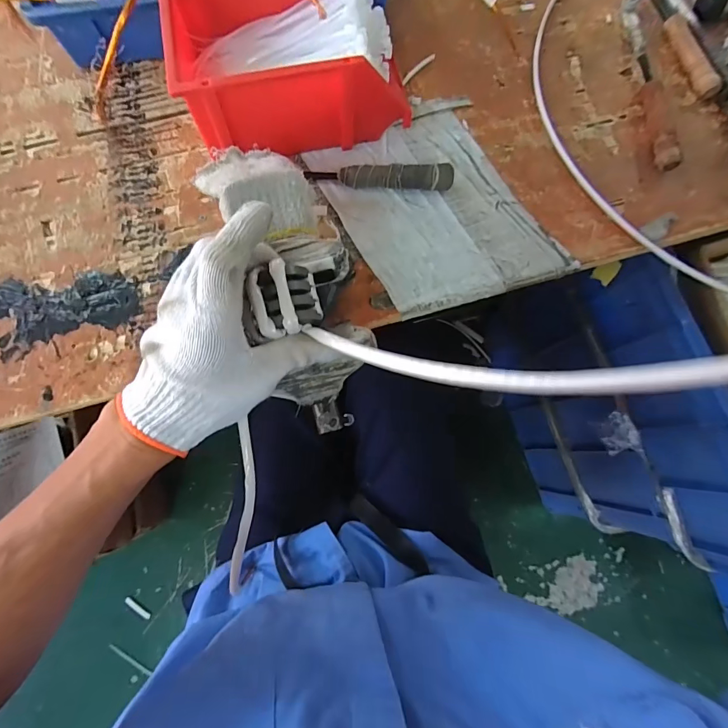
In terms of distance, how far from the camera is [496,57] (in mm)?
551

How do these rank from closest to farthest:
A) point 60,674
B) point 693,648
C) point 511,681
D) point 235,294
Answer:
point 235,294 < point 511,681 < point 60,674 < point 693,648

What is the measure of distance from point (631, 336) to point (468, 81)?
47.5cm

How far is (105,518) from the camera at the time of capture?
0.845 feet

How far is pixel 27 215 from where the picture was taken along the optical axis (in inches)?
17.78

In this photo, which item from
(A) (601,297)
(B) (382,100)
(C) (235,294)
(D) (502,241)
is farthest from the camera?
(A) (601,297)

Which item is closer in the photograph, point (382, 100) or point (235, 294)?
point (235, 294)

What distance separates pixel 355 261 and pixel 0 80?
0.542 m

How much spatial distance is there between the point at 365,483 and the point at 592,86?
62.5 centimetres

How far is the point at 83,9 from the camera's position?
0.443m

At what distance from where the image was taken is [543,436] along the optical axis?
1.215m

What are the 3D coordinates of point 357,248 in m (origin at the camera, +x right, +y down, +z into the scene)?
(-0.009, -0.137, 0.468)

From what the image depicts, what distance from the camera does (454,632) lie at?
0.352 meters

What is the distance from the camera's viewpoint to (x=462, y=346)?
1.344m

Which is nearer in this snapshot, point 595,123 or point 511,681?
point 511,681

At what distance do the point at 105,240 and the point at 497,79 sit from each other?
21.59 inches

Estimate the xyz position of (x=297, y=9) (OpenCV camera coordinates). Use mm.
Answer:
(-76, -398, 432)

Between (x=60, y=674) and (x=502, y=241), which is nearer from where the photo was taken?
(x=502, y=241)

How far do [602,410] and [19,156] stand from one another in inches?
38.83

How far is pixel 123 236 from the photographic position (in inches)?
17.81

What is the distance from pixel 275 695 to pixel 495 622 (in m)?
0.175

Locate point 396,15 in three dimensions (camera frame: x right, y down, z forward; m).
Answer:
(0.044, -0.484, 0.543)

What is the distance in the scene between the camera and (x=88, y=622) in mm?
1046
